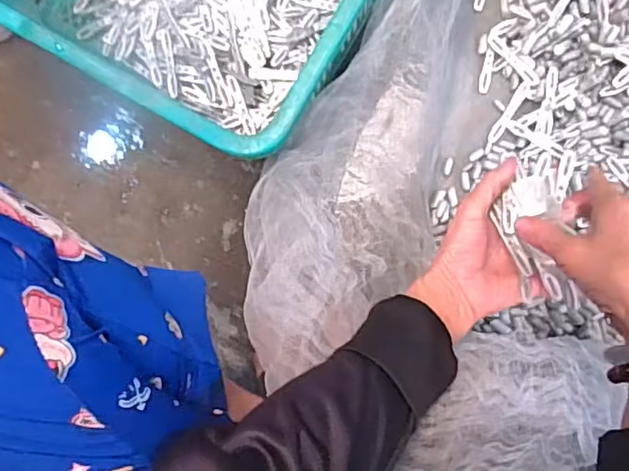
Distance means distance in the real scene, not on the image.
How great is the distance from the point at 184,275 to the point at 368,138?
24.2 centimetres

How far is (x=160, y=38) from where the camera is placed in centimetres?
61.6

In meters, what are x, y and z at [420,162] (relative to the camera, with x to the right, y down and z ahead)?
(0.109, -0.072, 0.574)

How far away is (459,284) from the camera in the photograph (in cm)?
42.1

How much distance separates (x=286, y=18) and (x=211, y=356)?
0.36 m

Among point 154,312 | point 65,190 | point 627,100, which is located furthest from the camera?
point 65,190

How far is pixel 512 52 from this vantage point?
0.58 meters

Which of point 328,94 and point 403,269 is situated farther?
point 328,94

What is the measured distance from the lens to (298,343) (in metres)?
0.42

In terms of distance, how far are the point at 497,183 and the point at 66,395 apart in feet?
1.08

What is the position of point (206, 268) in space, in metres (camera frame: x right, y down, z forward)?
(-0.110, 0.037, 0.609)

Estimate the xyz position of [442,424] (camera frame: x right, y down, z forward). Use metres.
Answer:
(0.099, 0.145, 0.420)

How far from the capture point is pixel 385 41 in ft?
1.81

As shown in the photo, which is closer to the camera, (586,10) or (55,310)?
(55,310)

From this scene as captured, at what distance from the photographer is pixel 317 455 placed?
304mm

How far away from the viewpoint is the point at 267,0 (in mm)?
590

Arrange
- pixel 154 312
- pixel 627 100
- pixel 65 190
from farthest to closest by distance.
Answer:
pixel 65 190, pixel 627 100, pixel 154 312

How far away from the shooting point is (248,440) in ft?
0.98

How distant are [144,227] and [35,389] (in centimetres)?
37.5

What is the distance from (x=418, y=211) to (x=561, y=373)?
0.611 feet

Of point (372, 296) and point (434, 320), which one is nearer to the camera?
point (434, 320)

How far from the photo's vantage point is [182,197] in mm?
629

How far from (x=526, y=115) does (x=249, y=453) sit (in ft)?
1.43
